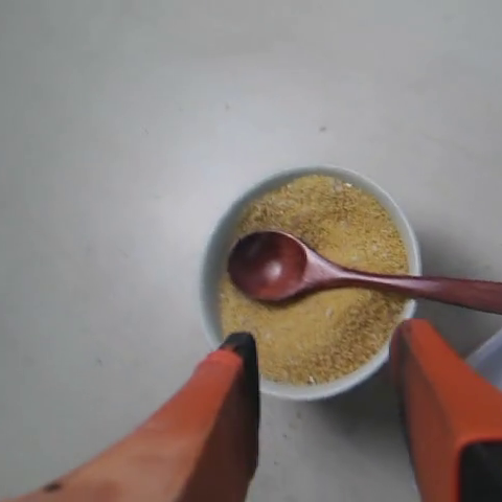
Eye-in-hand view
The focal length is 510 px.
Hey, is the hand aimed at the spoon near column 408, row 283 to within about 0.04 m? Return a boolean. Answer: False
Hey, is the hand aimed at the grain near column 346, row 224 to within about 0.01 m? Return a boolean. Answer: False
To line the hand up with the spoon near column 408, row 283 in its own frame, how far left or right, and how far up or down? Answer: Right: 4.0 cm / down: 3.6 cm
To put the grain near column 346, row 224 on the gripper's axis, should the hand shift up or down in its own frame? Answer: Down
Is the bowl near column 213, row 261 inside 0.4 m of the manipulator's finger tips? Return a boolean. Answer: True
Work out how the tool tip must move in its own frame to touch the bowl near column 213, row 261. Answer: Left: 6.1 cm / down: 4.5 cm / forward: 16.6 cm
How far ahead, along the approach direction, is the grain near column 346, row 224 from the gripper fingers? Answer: Approx. 16.4 cm
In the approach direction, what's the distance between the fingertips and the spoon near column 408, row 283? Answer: Approx. 11.8 cm
